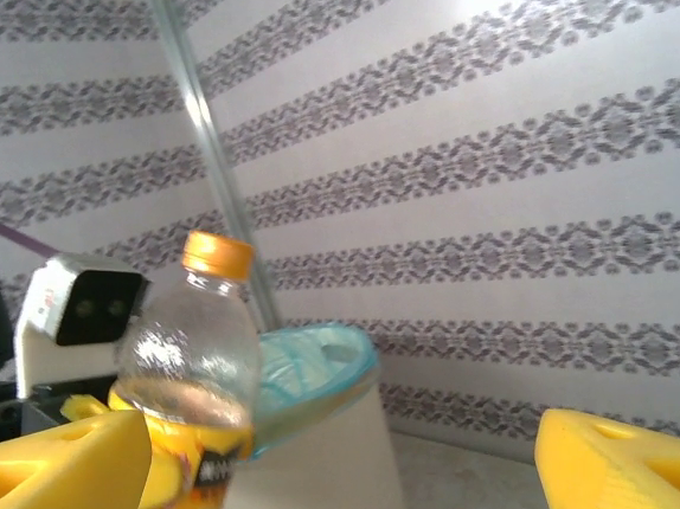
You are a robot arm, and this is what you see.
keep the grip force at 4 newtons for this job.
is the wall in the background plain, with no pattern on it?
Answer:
no
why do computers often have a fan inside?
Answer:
it moves air over the hot parts so they don't overheat.
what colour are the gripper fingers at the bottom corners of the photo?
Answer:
yellow
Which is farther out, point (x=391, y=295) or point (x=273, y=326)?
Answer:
point (x=273, y=326)
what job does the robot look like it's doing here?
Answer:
throwing a bottle in the bin
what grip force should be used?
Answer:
4 newtons
